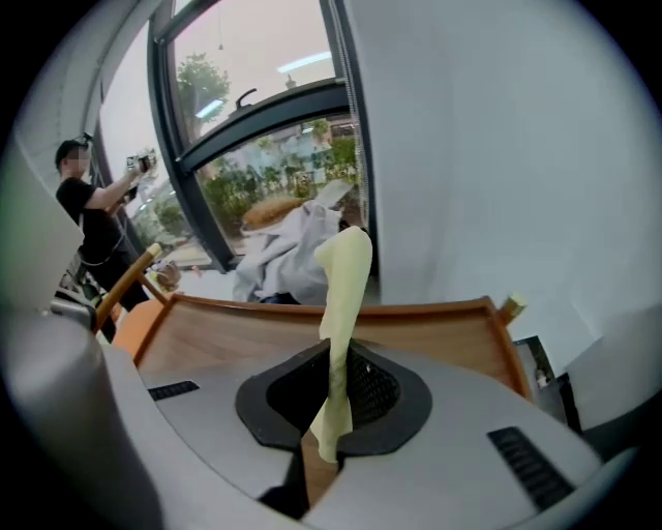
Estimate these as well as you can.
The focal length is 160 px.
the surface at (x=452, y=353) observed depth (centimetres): 13
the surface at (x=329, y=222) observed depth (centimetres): 40
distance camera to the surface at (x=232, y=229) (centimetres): 89
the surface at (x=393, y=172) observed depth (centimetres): 23
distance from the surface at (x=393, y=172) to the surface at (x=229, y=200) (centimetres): 102
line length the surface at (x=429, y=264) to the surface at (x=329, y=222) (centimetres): 27
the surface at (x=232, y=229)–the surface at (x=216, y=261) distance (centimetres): 23
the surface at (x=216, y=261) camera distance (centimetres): 80
